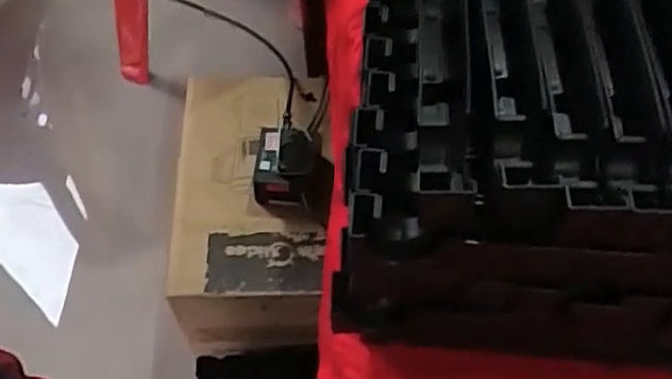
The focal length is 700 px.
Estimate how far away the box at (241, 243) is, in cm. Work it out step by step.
Edges: (246, 77), (244, 350)
Real size ~ 34.9 cm
Size in the image = sqrt((246 - 244)**2 + (350 - 77)**2) = 273 px
Distance = focal length * real size / size in the image = 700 * 34.9 / 273 = 89.5 cm
